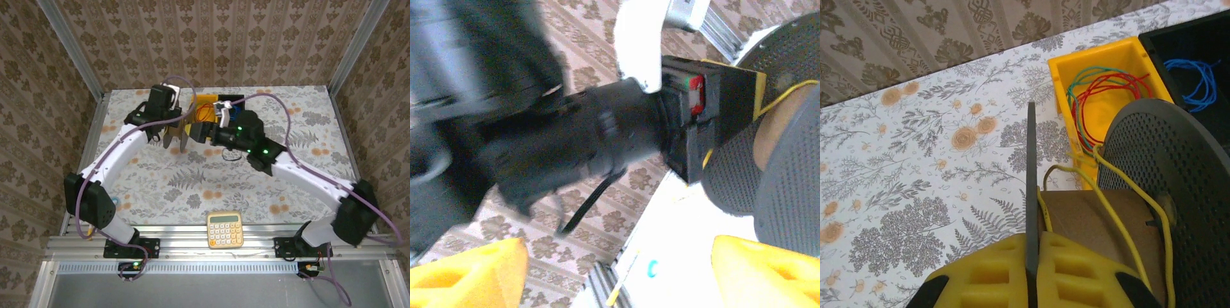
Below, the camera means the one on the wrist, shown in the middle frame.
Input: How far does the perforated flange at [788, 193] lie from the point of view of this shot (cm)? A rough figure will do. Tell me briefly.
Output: In camera coordinates, the perforated flange at [788, 193] has a depth of 16 cm.
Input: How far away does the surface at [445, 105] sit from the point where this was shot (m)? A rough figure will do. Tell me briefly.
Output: Seen from the camera, the surface at [445, 105] lies at a depth of 0.12 m.
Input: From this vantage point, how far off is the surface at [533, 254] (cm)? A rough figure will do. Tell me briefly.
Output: The estimated depth of the surface at [533, 254] from the camera is 65 cm.
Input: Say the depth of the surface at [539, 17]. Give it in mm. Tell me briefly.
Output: The z-distance from the camera to the surface at [539, 17] is 114 mm.
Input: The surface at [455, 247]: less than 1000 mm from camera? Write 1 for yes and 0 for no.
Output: 1
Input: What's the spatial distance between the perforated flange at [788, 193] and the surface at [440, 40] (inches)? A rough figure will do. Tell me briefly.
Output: The distance of the perforated flange at [788, 193] from the surface at [440, 40] is about 8 in.
